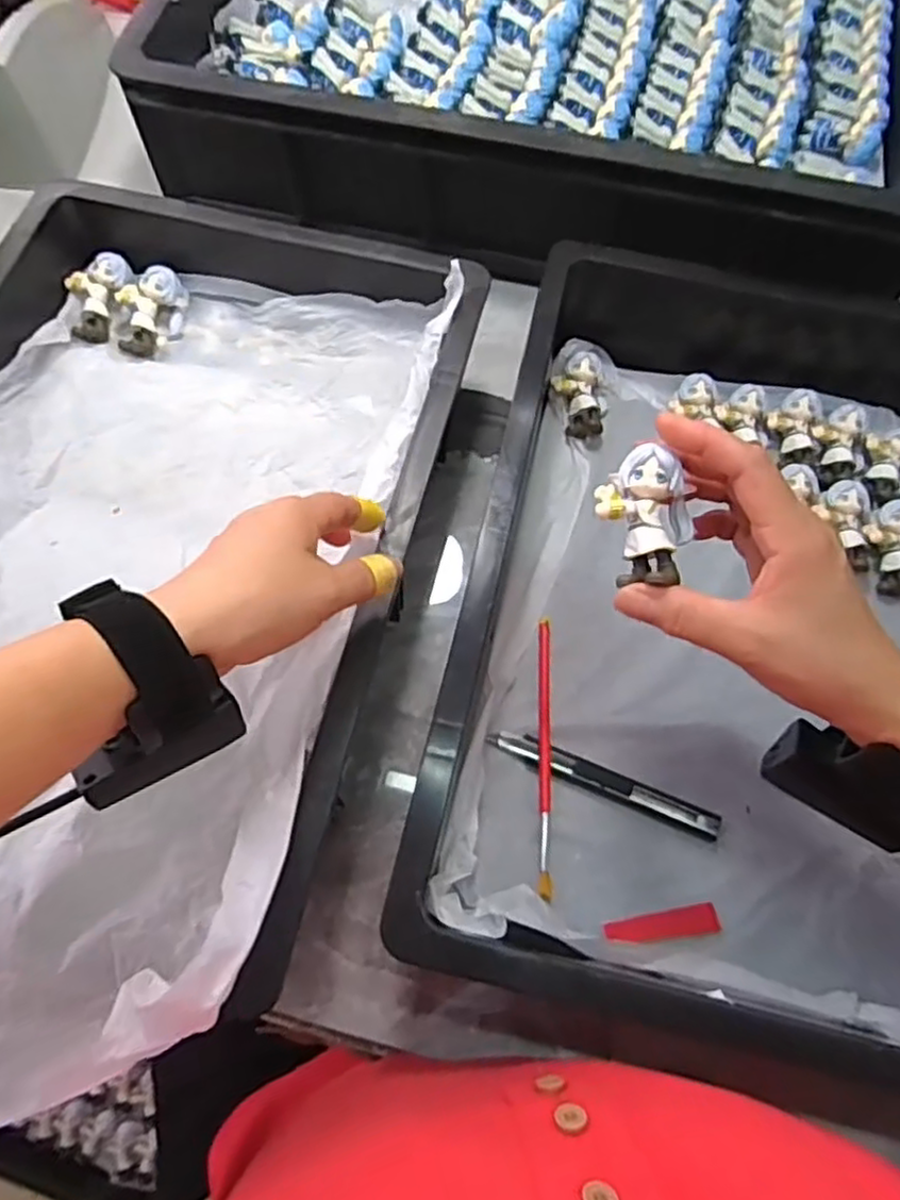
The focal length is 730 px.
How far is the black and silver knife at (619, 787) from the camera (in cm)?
43.3
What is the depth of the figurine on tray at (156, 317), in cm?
52.3
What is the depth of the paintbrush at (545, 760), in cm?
43.7
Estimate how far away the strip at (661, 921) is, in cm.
40.2
